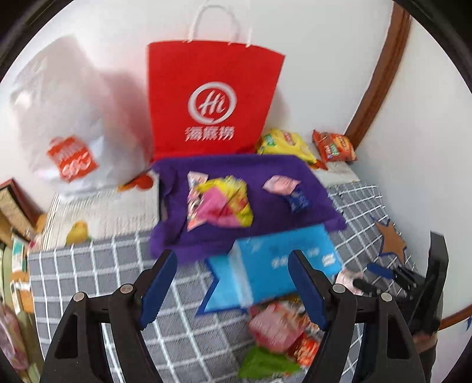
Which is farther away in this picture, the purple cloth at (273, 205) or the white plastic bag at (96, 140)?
purple cloth
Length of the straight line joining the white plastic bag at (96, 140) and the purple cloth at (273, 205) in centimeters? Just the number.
34.5
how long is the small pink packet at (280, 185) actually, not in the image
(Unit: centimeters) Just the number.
6.2
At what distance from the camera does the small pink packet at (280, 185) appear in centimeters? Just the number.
36.6
